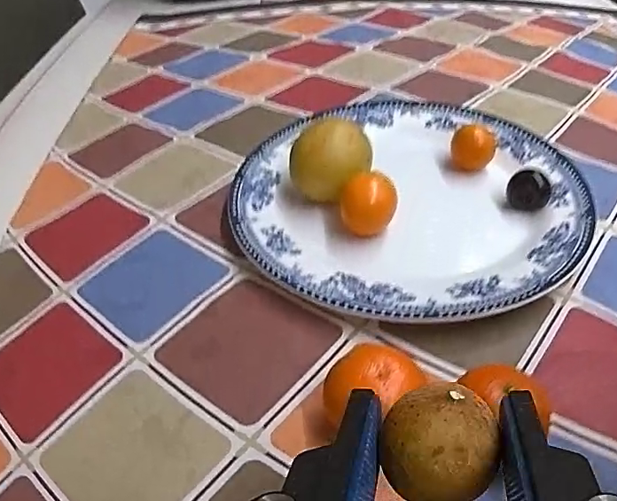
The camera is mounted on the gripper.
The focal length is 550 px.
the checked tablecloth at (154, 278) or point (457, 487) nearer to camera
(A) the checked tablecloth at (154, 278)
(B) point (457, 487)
(B) point (457, 487)
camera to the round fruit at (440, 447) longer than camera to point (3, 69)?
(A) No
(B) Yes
(A) No
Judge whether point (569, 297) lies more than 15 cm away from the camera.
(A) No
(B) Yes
(B) Yes
